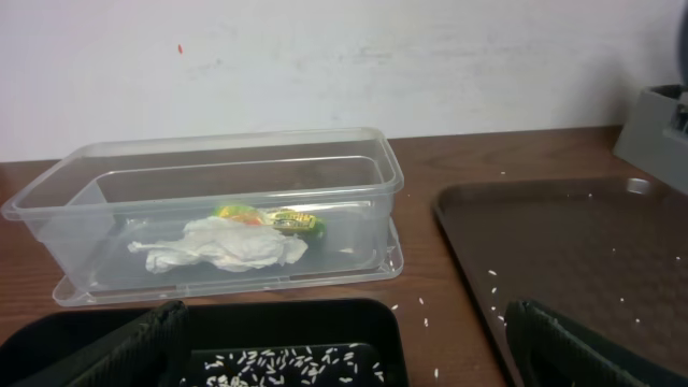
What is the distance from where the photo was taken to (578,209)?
1.355ft

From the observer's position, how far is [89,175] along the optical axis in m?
0.355

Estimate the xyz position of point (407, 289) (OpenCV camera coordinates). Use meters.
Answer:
(0.056, 0.087, 0.319)

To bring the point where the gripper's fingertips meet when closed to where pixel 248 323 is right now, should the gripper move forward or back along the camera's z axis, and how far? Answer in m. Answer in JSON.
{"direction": "forward", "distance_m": 0.164}

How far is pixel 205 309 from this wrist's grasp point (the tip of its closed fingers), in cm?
19.5

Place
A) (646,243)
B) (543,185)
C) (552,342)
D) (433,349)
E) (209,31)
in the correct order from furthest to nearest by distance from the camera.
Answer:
(209,31) → (543,185) → (646,243) → (433,349) → (552,342)

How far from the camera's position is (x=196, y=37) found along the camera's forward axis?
503 millimetres

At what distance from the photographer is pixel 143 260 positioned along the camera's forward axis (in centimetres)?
31.6

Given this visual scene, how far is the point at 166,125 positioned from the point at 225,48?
161 millimetres

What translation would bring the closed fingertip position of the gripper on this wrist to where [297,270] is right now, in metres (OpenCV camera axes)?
(-0.046, 0.039, 0.238)

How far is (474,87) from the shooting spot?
1.886 ft

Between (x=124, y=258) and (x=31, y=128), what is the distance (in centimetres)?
41.1

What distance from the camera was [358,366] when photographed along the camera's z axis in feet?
0.834

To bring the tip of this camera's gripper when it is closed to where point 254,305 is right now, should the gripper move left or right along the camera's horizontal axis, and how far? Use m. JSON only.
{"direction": "left", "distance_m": 0.066}

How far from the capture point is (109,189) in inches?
14.73

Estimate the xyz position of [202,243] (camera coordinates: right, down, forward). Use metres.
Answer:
(-0.131, 0.045, 0.318)

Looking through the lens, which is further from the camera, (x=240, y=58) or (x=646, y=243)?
(x=240, y=58)

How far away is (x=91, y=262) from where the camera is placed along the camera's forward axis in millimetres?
319

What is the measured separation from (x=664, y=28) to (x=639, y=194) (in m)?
0.319

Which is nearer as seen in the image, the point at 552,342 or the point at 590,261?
the point at 552,342

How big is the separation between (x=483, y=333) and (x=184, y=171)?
1.110ft

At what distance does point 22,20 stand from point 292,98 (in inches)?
14.95

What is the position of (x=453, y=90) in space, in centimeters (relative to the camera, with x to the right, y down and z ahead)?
(17.6, -17.1, 57.4)

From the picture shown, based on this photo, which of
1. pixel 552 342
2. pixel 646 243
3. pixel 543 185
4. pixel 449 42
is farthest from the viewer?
pixel 449 42

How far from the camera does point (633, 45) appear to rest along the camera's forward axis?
1.839ft

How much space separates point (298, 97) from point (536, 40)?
0.387 m

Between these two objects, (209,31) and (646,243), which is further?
(209,31)
